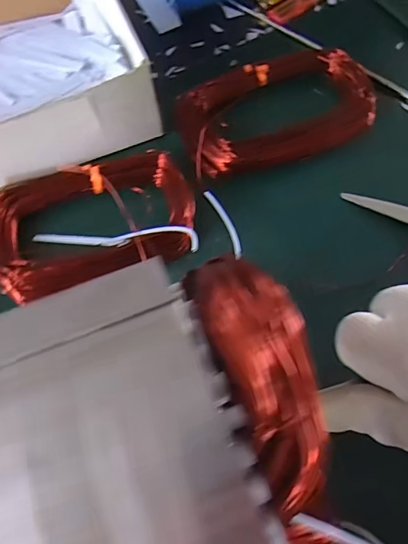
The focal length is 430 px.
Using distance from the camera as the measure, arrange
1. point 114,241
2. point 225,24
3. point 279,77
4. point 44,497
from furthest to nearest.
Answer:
point 225,24 → point 279,77 → point 114,241 → point 44,497

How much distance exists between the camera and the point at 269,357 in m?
0.127

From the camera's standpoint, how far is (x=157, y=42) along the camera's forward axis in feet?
1.583

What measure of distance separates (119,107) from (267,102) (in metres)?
0.161

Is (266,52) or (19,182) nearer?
(19,182)

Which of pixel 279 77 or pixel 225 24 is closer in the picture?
pixel 279 77

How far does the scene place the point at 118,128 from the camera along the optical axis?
383 millimetres

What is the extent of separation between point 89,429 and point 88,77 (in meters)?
0.380

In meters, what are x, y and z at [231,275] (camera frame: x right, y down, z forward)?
(0.009, 0.001, 0.150)

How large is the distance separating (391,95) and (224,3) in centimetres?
22.8

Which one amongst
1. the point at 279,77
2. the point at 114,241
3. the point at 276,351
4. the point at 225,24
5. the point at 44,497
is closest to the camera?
the point at 44,497

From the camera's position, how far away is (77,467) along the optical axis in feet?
0.361

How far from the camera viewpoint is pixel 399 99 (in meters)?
0.420

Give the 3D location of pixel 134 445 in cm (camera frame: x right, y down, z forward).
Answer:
(-1.8, 4.5, 11.1)

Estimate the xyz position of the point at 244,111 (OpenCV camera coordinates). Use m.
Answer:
(0.042, -0.166, 0.446)

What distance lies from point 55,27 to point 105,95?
0.504 feet

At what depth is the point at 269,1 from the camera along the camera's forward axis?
478 millimetres

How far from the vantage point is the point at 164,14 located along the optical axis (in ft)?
1.618

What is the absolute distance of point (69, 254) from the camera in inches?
14.37

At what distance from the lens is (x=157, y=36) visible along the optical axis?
48.9 centimetres

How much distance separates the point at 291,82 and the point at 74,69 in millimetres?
214

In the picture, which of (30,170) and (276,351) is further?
(30,170)

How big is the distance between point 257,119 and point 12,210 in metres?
0.254
